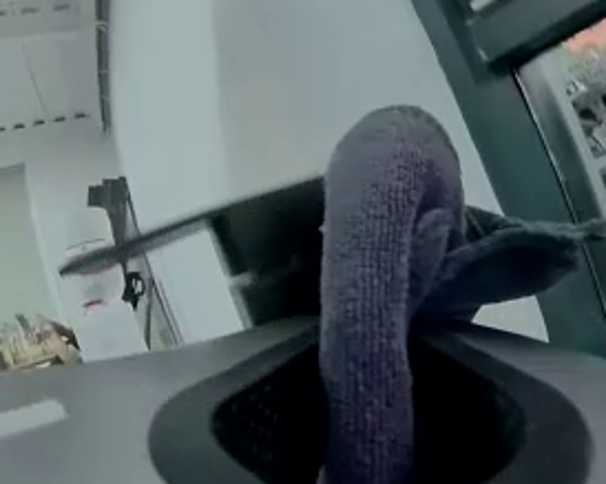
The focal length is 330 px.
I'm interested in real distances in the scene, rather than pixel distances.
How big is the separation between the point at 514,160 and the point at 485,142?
0.044m

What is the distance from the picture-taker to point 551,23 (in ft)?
0.809

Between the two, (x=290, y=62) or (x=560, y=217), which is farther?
(x=560, y=217)

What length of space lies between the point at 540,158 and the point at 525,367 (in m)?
0.405

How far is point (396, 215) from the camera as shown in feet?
0.255

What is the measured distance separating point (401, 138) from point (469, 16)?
15.32 inches

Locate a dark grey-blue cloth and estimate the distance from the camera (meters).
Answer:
[385,301], 0.079 meters

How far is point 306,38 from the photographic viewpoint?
10.44 inches

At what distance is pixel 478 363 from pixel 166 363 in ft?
0.244

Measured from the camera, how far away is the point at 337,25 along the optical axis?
28.0 cm

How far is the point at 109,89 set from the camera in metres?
2.930

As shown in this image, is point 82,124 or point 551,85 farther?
point 82,124

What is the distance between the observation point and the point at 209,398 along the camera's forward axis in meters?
0.070

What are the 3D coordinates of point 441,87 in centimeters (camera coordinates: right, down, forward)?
(15.6, -17.5, 32.9)

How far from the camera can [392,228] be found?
7.8 centimetres

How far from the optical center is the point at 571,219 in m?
0.368

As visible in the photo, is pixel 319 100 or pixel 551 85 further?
pixel 551 85

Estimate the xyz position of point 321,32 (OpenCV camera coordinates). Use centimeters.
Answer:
(1.1, -19.5, 27.3)
